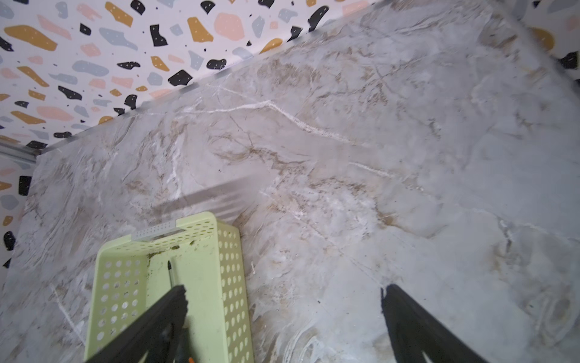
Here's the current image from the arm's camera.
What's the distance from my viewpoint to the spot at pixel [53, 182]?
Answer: 0.528 m
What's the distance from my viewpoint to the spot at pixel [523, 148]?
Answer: 0.272 m
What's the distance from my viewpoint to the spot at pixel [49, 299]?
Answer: 0.419 m
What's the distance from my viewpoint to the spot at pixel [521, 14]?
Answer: 0.368 m
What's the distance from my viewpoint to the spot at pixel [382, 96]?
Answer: 0.349 m
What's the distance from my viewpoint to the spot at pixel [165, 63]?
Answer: 0.465 m
